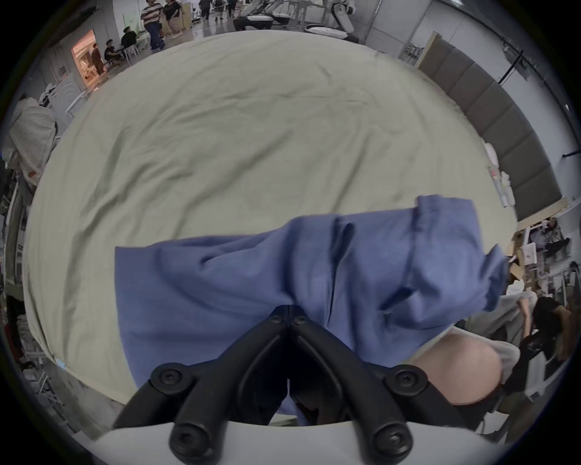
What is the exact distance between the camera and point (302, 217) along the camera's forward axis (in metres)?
0.15

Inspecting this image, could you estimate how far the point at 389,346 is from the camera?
121 mm

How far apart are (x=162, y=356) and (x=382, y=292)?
0.694 ft

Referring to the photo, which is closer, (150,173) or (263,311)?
(263,311)

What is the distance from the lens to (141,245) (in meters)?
0.12

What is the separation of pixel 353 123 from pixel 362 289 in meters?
0.22

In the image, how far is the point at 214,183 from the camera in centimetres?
15.0

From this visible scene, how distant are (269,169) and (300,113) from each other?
0.11 m

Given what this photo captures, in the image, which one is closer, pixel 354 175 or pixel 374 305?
pixel 374 305

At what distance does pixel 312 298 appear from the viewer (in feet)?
0.40

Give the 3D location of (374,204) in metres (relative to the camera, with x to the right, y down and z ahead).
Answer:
(0.088, -0.030, 0.166)

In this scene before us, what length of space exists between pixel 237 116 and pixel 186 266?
7.31 inches

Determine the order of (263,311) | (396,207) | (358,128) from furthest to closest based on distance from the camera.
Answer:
(358,128)
(396,207)
(263,311)

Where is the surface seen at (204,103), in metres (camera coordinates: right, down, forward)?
(-0.127, -0.191, 0.184)

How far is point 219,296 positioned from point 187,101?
0.28 metres

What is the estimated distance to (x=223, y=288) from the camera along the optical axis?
0.12m

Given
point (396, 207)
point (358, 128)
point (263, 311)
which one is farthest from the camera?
point (358, 128)

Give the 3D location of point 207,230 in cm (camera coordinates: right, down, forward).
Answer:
(-7.1, -0.2, 13.7)

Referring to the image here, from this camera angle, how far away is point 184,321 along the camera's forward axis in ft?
0.37

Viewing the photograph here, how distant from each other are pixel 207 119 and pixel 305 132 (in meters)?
0.13

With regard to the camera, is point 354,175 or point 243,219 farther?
point 354,175

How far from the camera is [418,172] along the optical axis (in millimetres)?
198

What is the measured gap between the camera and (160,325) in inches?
4.20
